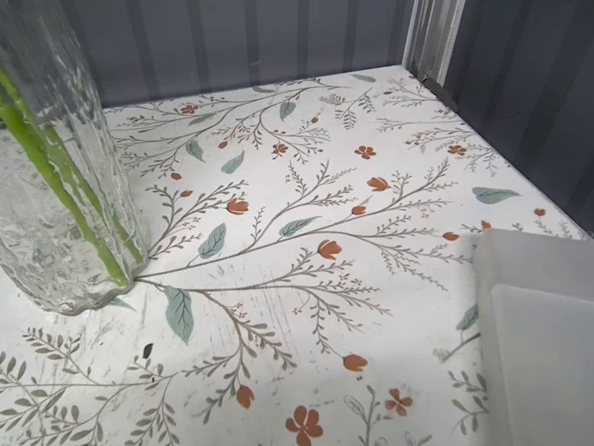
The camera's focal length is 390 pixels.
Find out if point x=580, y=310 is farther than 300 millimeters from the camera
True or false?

False

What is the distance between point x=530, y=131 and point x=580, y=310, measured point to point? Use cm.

Somewhere around 21.0 centimeters.

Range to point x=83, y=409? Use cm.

Estimated at 17.5 centimeters.

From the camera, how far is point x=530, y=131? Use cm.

It's roughly 35.4 centimeters from the lens.

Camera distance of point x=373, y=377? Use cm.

Roughly 19.0 centimeters from the viewpoint.

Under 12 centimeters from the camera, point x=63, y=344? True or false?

False

